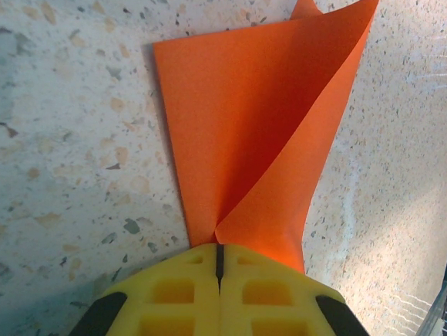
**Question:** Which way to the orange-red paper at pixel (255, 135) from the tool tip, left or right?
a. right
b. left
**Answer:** a

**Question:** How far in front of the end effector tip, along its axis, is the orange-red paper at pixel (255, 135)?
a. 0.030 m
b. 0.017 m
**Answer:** b

